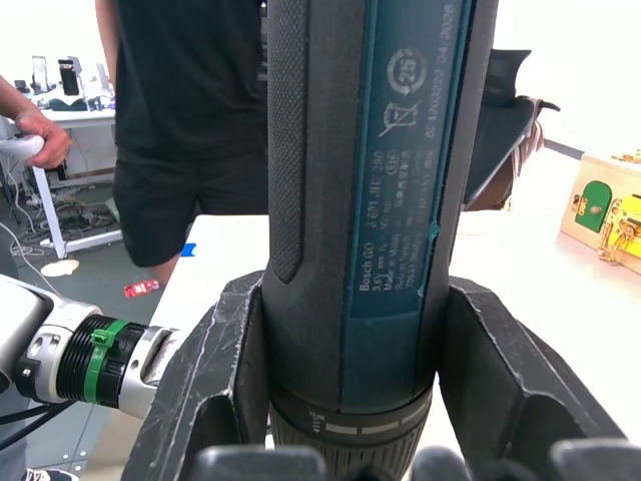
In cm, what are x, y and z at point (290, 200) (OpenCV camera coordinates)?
(-0.5, -0.6, 6.4)

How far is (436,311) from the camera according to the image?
2.88 inches

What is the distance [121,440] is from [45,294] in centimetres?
12.6

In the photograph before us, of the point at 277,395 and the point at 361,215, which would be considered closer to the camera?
the point at 361,215

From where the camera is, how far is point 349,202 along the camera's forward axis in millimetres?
60

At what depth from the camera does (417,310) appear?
6.9 centimetres

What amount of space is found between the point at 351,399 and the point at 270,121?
52 millimetres

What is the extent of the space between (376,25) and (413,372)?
5.9 centimetres

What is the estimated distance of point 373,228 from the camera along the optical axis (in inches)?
2.42

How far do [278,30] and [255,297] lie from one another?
4.7cm

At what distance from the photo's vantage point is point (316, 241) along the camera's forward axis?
0.06 meters

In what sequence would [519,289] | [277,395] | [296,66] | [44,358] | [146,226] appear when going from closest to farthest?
[296,66] < [277,395] < [44,358] < [519,289] < [146,226]

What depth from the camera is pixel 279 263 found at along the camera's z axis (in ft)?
0.23

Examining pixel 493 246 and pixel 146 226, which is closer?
pixel 493 246

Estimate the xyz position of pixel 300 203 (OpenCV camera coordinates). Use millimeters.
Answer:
(-3, -5, 63)

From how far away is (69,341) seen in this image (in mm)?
245

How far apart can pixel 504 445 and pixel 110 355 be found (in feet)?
0.80

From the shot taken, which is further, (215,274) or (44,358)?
(215,274)

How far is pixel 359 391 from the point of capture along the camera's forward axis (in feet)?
0.24

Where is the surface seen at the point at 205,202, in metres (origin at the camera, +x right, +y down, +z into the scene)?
(-0.262, -0.079, 0.892)

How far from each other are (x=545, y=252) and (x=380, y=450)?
23.77 inches

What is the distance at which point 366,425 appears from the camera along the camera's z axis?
2.95 inches

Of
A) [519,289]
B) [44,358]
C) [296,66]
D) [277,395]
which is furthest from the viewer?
[519,289]
